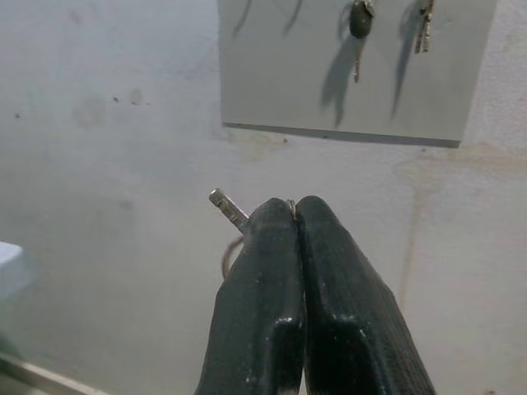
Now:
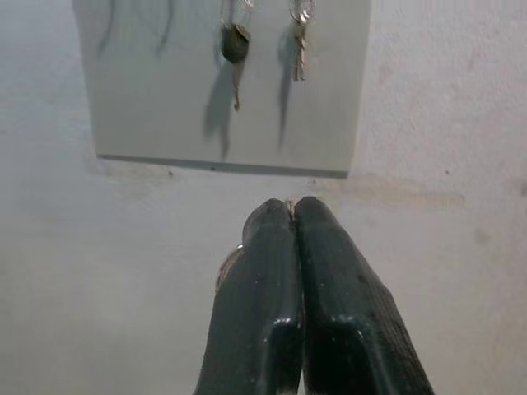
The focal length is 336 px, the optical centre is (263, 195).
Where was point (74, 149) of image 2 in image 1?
[203, 118]
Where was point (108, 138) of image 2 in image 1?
[233, 109]
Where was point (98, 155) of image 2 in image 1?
[223, 124]
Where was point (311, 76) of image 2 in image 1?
[431, 48]
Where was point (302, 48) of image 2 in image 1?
[428, 21]
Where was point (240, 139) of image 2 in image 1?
[355, 109]
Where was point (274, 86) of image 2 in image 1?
[393, 59]
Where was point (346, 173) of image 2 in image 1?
[457, 142]
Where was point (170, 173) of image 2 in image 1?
[285, 140]
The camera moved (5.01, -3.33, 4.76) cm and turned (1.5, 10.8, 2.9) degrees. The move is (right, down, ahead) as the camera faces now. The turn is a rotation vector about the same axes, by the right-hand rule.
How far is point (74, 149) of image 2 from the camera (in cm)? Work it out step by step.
Match in image 1: (203, 118)
Lens distortion: small
With the camera's turn undone = (203, 118) rotated by (-1.5, -10.8, -2.9) degrees = (131, 128)
Parallax in x = 131 - 74 = 57 px
Pixels from centre = 131 - 263 = -132 px
Depth = (focal length * move right - pixels from centre * move ahead) / parallax = (336 * 5.01 - (-132) * 4.76) / 57 = (1683.36 - (-628.32)) / 57 = 2311.68 / 57 = 40.6 cm
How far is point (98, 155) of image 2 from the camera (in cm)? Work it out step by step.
Match in image 1: (223, 124)
Lens distortion: small
With the camera's turn undone = (223, 124) rotated by (-1.5, -10.8, -2.9) degrees = (153, 134)
Parallax in x = 153 - 98 = 55 px
Pixels from centre = 153 - 263 = -110 px
Depth = (focal length * move right - pixels from centre * move ahead) / parallax = (336 * 5.01 - (-110) * 4.76) / 55 = (1683.36 - (-523.6)) / 55 = 2206.96 / 55 = 40.1 cm
